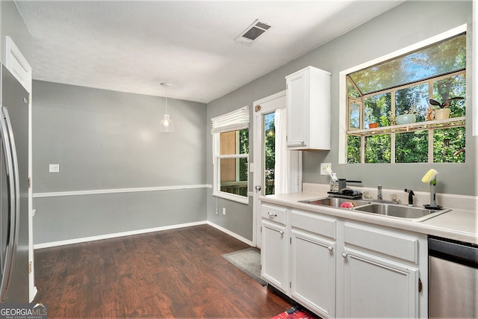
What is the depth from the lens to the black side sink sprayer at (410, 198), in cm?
177.7
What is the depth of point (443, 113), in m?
1.72
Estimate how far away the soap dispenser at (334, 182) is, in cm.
232.6
